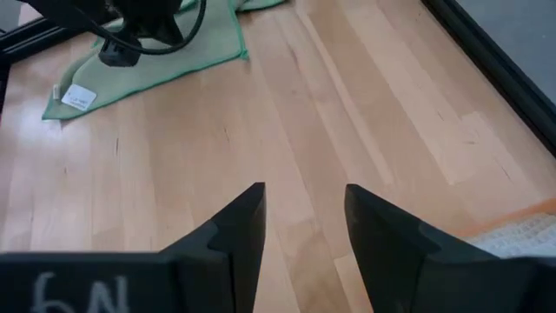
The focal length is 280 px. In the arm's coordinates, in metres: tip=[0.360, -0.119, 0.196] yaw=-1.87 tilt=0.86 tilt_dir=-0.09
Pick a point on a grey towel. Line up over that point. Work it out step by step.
Grey towel: at (521, 235)
Spot straight below the gripper: (335, 266)
Offset right in the picture ≈ 0.151 m
Offset up in the picture ≈ 0.015 m
Picture right, in the arm's axes = (cos(yaw), sin(yaw)) = (cos(-1.87), sin(-1.87)) = (-0.295, -0.956)
Picture up, in the arm's axes = (-sin(yaw), cos(yaw)) = (0.956, -0.295)
Move = offset right × picture right + offset up × picture up = 0.151 × (-0.295, -0.956) + 0.015 × (0.956, -0.295) = (-0.030, -0.149) m
Goal = tip + move = (0.360, -0.119) + (-0.030, -0.149) = (0.330, -0.268) m
Distance to move = √((-0.030)² + (-0.149)²) = 0.152 m
Lined up before moving (within 0.02 m)? 0.152 ≥ 0.02, so no
